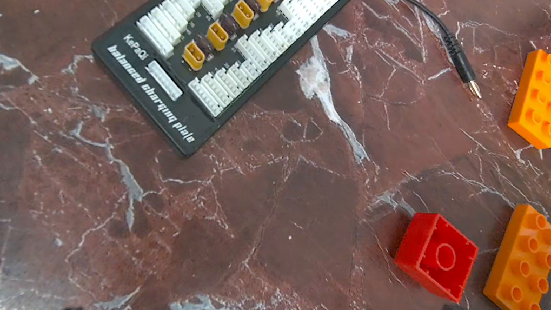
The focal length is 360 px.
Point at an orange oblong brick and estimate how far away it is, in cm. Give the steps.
Position in the image: (516, 285)
Opposite edges: (497, 254), (548, 273)
Span in the image = √((548 - 497)² + (273 - 254)²) = 54 px
Actual span ≈ 3.6 cm
Distance from the camera = focal length × actual span / span in the image = 360 × 3.6 / 54 = 24.0 cm
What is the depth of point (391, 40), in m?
0.243
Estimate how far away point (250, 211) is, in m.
0.192
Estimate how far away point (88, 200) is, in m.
0.170
